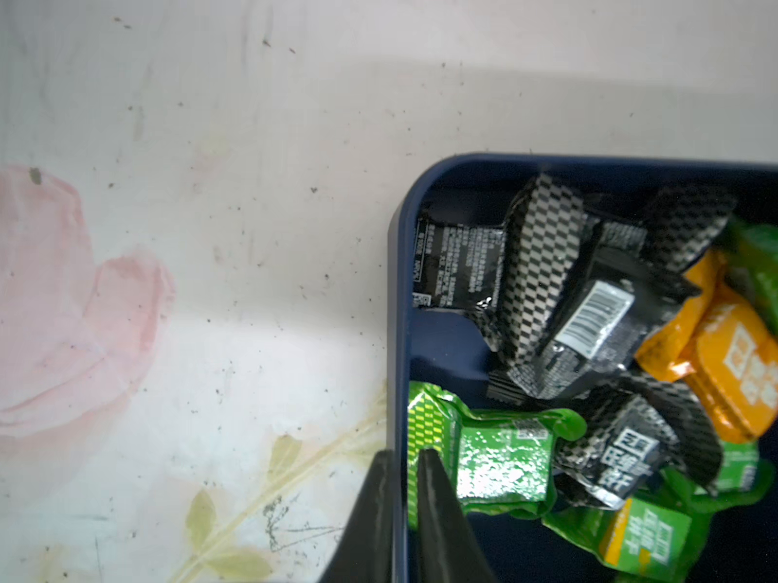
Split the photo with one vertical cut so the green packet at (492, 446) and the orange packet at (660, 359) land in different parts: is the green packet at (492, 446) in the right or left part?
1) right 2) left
2)
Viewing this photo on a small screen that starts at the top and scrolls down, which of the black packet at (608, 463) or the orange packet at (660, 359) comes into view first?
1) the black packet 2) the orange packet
2)
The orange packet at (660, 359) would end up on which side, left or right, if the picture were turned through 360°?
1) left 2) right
2)
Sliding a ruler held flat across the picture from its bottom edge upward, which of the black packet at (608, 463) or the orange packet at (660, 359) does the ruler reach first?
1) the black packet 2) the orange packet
1)
